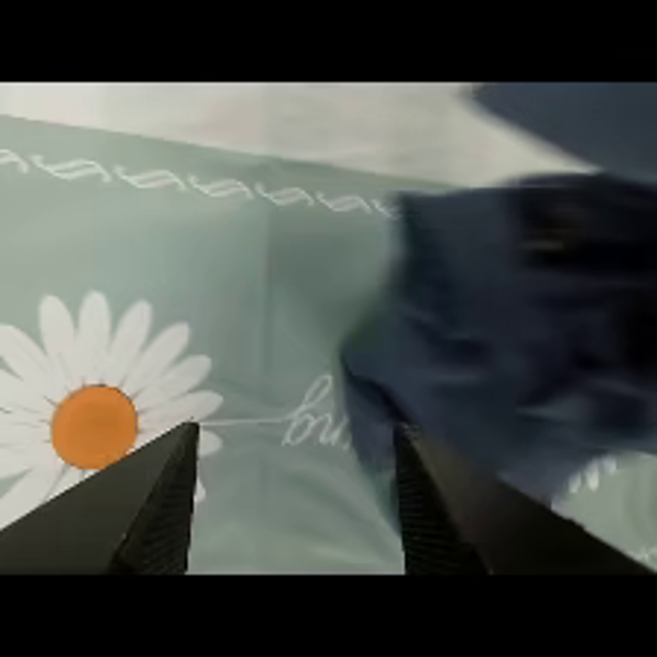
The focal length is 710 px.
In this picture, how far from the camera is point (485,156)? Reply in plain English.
In camera coordinates, point (485,156) has a depth of 41.9 centimetres.
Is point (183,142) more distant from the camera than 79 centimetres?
No.
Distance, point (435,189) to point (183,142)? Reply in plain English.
The straight-line distance between point (435,189) and point (183,142) is 15.0 centimetres.
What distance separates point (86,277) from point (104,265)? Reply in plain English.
From point (86,277) to point (104,265) it is 0.9 centimetres.
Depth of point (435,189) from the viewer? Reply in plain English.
As far as I can tell, point (435,189) is 40.2 centimetres from the camera.
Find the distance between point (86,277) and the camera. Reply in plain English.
The depth of point (86,277) is 31.0 centimetres.
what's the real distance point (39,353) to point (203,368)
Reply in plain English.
Point (39,353) and point (203,368) are 7.5 centimetres apart.
